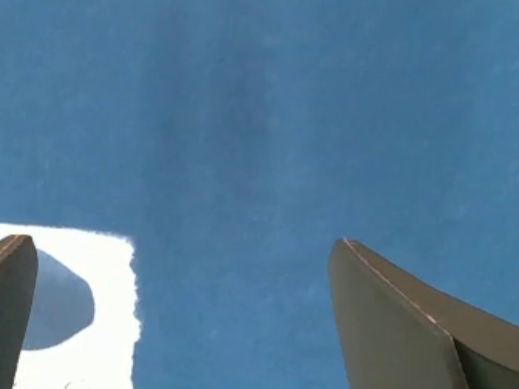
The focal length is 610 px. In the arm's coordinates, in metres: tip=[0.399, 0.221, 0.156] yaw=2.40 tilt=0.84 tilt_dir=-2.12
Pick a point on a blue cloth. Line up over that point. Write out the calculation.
Blue cloth: pixel (450, 96)
Spot straight below the gripper: (243, 204)
Error right in the picture ≈ 0.089 m
Error up in the picture ≈ 0.051 m
Picture right, in the arm's axes = (cos(yaw), sin(yaw)) = (cos(2.40), sin(2.40)) = (-0.737, 0.675)
Picture up, in the arm's axes = (-sin(yaw), cos(yaw)) = (-0.675, -0.737)
Move = error right × picture right + error up × picture up = 0.089 × (-0.737, 0.675) + 0.051 × (-0.675, -0.737) = (-0.100, 0.022) m
New position = tip + move = (0.399, 0.221) + (-0.100, 0.022) = (0.299, 0.243) m
Distance to move = √((-0.100)² + 0.022²) = 0.102 m
Lined up to begin with (within 0.02 m)? 0.102 ≥ 0.02, so no
